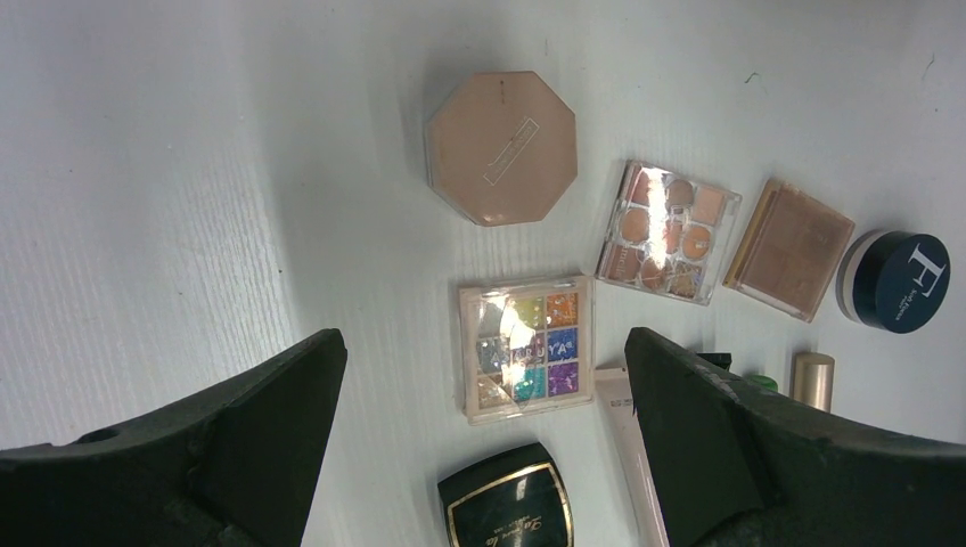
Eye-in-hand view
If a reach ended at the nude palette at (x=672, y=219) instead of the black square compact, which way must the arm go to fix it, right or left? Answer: left
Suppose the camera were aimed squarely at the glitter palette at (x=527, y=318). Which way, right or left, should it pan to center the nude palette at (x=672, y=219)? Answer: right
